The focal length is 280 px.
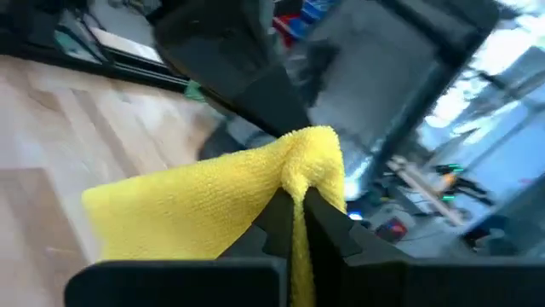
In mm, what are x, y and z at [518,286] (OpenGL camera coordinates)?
(31, -17, -34)

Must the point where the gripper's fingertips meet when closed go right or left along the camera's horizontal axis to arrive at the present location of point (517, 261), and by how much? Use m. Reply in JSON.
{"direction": "right", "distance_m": 0.021}

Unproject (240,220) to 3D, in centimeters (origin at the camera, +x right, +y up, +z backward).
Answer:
(-1.1, -2.5, -10.5)

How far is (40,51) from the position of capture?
1.143 feet

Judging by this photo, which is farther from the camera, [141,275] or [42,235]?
[42,235]

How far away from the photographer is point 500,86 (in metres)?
2.577

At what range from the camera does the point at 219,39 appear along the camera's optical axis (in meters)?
0.114

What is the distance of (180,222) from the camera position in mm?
106

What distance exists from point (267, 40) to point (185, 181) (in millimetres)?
66

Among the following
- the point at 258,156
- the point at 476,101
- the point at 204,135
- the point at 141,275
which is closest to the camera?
the point at 141,275

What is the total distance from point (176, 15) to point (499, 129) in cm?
332.5

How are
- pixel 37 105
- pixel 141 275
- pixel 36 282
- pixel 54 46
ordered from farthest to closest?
pixel 54 46 → pixel 37 105 → pixel 36 282 → pixel 141 275

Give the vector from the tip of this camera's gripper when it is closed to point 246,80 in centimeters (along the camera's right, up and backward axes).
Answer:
(-2.0, 4.9, -0.4)

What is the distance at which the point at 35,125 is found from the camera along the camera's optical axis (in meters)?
0.278

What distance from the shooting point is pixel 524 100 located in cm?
254.9

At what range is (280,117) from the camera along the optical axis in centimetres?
11.2

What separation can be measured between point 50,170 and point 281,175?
0.843ft

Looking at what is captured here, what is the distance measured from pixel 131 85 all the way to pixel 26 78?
14.7cm

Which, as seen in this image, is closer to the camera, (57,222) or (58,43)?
(57,222)

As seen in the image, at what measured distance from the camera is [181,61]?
11.1 cm

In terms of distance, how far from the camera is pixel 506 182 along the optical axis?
2.582 metres

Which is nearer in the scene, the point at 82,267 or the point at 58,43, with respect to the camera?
the point at 82,267

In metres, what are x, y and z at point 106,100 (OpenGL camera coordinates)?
(-0.229, 0.076, -0.381)

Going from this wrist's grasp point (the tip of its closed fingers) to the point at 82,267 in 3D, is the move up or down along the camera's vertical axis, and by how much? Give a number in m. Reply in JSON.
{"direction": "down", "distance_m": 0.067}

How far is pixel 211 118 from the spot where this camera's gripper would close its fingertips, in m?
0.466
